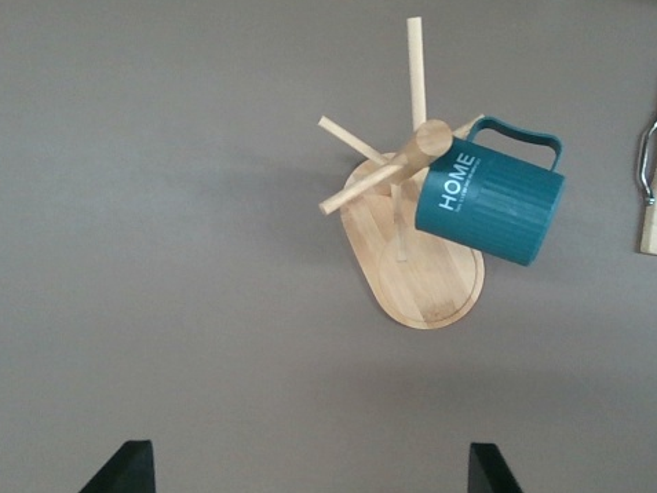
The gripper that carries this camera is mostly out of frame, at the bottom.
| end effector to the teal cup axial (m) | 0.240 |
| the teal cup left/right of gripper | right |
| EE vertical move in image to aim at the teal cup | up |
